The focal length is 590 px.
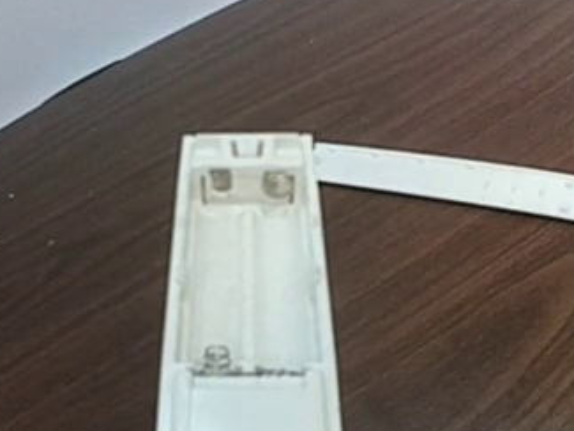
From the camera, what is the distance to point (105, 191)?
362mm

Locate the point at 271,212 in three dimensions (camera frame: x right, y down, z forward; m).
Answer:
(-0.003, -0.001, 0.123)

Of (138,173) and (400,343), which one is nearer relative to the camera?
(400,343)

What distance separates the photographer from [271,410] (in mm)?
89

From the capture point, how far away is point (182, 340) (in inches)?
3.94

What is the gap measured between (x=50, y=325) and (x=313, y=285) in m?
0.220

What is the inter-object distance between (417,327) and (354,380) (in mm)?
33

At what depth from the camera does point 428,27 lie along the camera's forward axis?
1.346 feet

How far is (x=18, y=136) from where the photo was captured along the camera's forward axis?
46.5 centimetres

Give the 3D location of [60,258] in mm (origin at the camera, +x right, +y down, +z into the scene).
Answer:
(-130, 25, 324)

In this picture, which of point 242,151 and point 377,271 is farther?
point 377,271

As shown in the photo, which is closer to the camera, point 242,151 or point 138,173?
point 242,151

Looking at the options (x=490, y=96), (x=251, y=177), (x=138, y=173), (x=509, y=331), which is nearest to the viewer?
(x=251, y=177)

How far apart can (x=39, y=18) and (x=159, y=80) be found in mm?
142

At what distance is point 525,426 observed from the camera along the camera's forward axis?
18.6 centimetres

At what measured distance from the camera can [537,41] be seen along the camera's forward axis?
0.361 metres

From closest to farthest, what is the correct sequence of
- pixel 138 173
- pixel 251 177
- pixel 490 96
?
pixel 251 177, pixel 490 96, pixel 138 173

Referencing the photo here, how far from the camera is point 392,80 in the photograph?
369 millimetres

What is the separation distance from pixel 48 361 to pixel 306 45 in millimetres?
294

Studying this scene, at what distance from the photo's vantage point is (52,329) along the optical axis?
0.282 metres

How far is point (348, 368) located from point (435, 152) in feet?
0.438

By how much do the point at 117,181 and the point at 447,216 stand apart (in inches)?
8.18

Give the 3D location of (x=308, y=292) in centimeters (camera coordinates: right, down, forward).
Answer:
(0.4, 1.4, 11.1)
